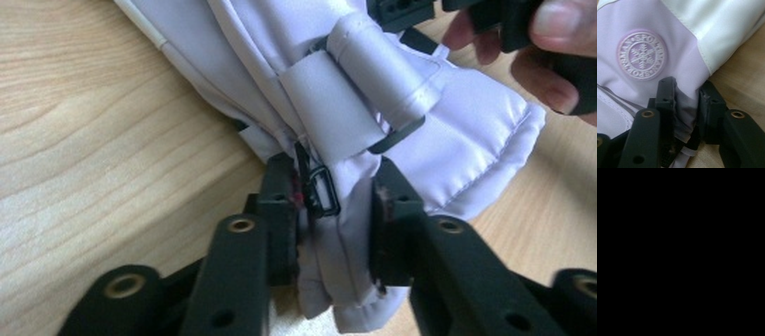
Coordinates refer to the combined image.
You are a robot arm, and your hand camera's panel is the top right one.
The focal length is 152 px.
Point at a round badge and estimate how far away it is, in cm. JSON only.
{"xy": [642, 55], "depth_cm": 9.4}
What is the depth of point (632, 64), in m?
0.10
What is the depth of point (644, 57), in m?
0.09
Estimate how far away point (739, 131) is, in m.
0.06
